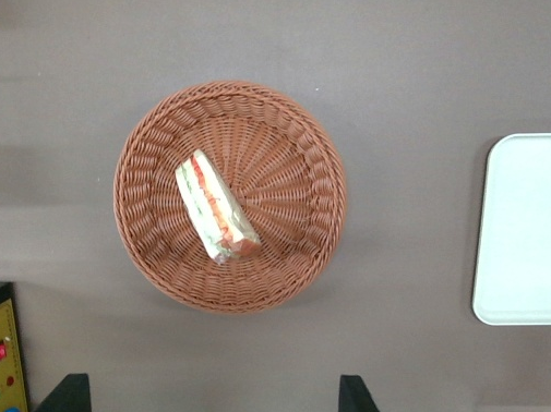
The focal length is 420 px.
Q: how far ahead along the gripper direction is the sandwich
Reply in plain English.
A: Moving straight along its axis, the tool tip reaches the level of the sandwich after 337 mm.
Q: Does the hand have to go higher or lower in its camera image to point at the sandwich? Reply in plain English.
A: In image space, the end effector points at the sandwich after moving up.
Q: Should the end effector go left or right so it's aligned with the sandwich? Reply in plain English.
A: The sandwich lies to the gripper's left.
